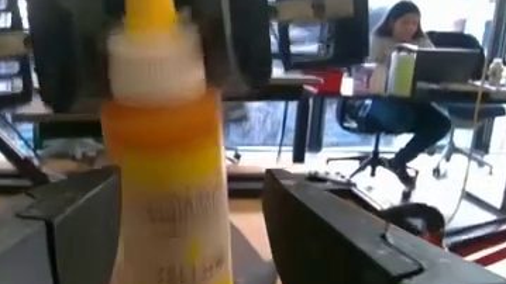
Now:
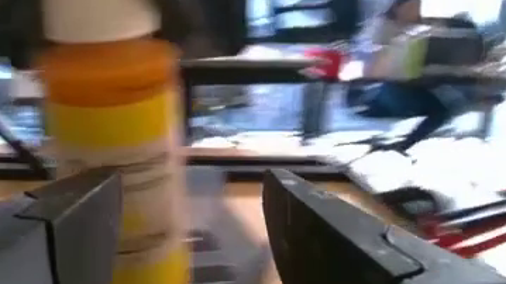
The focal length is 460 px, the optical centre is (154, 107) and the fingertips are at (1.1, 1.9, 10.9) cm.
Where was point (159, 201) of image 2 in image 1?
[210, 235]
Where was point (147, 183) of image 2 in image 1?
[198, 218]
